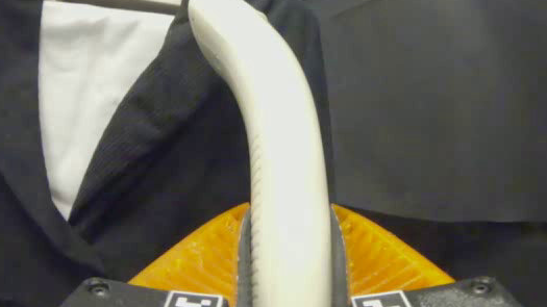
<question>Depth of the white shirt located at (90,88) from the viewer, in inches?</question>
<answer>8.5</answer>
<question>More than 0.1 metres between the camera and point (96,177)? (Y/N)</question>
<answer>Y</answer>
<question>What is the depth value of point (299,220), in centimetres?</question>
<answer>10.8</answer>
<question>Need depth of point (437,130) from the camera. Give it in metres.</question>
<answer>0.395</answer>
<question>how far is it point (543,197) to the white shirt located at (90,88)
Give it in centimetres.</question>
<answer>45.4</answer>
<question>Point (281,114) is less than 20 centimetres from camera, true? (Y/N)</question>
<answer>Y</answer>
